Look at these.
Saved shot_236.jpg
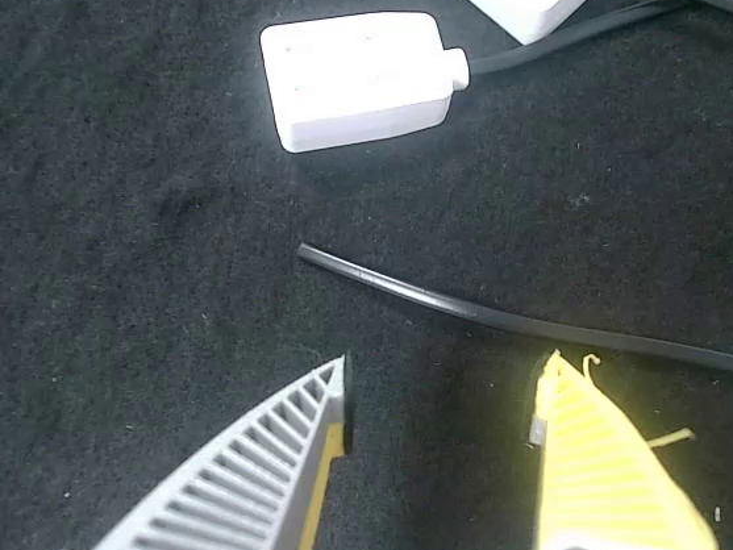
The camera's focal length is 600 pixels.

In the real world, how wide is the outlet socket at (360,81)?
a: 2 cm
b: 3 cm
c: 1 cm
b

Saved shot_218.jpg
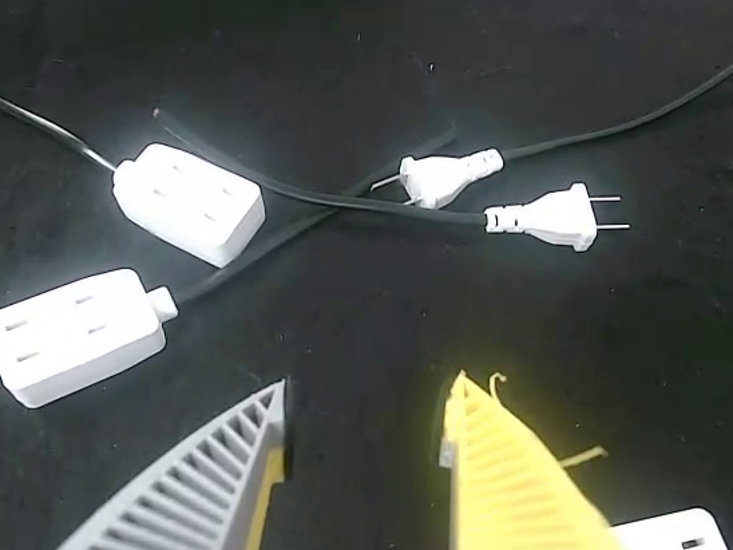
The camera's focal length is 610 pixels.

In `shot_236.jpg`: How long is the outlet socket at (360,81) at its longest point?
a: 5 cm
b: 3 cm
a

